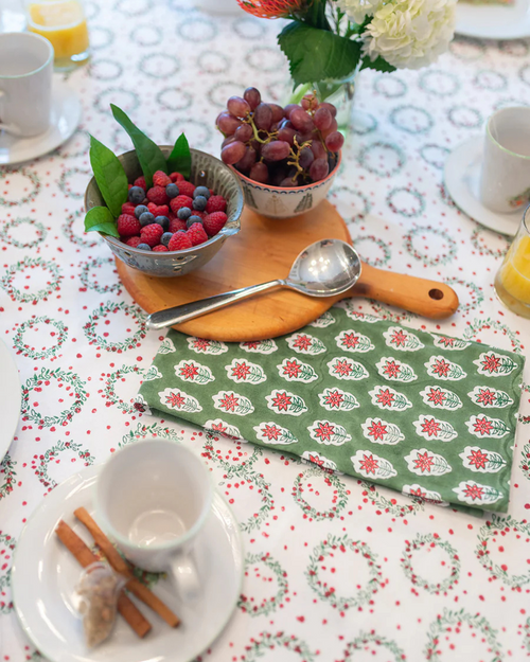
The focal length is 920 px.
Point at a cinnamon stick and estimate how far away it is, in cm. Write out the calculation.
Pixel: (91, 558)
Edge pixels: (58, 523), (146, 633)
Size in pixels = sqrt((146 - 58)^2 + (633 - 523)^2) = 141 px
Actual size ≈ 12.6 cm
Distance = focal length * actual size / size in pixels = 920 * 12.6 / 141 = 82.2 cm
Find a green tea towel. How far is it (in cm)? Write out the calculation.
Pixel: (356, 404)
Edge pixels: (149, 369), (512, 429)
Size in pixels = sqrt((512 - 149)^2 + (429 - 369)^2) = 368 px
Actual size ≈ 38.0 cm
Distance = focal length * actual size / size in pixels = 920 * 38.0 / 368 = 95.0 cm
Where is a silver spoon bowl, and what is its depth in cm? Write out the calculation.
Pixel: (302, 278)
Edge pixels: (147, 324), (359, 258)
Size in pixels = sqrt((359 - 147)^2 + (324 - 258)^2) = 222 px
Actual size ≈ 25.0 cm
Distance = focal length * actual size / size in pixels = 920 * 25.0 / 222 = 103.6 cm
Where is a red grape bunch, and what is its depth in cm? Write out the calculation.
Pixel: (280, 139)
Edge pixels: (217, 127), (339, 148)
Size in pixels = sqrt((339 - 217)^2 + (148 - 127)^2) = 124 px
Actual size ≈ 13.8 cm
Distance = focal length * actual size / size in pixels = 920 * 13.8 / 124 = 102.4 cm
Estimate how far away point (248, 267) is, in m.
1.058
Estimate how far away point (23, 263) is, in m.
1.062
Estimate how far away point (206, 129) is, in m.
1.226
